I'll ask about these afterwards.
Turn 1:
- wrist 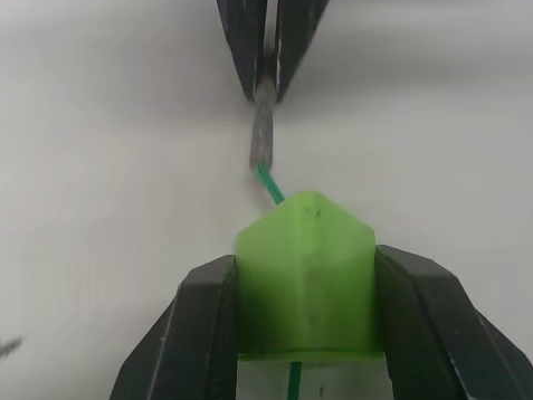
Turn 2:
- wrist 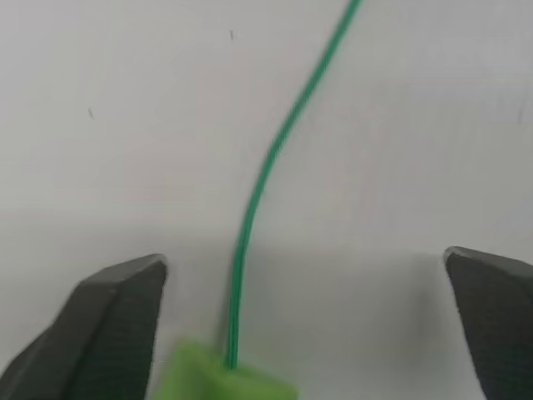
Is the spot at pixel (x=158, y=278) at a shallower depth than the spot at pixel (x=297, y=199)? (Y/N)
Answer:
Y
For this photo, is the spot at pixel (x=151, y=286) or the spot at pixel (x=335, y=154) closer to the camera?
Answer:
The spot at pixel (x=151, y=286)
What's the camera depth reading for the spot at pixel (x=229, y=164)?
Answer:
About 120 millimetres
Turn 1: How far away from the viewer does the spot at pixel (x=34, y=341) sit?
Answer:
About 97 millimetres
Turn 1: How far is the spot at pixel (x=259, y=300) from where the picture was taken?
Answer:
About 85 millimetres
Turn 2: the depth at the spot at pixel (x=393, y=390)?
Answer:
About 104 millimetres
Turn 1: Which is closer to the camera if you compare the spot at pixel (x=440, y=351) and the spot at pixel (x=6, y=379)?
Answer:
The spot at pixel (x=440, y=351)
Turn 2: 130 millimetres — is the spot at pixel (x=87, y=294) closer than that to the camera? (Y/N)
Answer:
Y
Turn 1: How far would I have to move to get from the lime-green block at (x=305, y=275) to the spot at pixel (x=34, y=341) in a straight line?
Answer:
About 64 millimetres
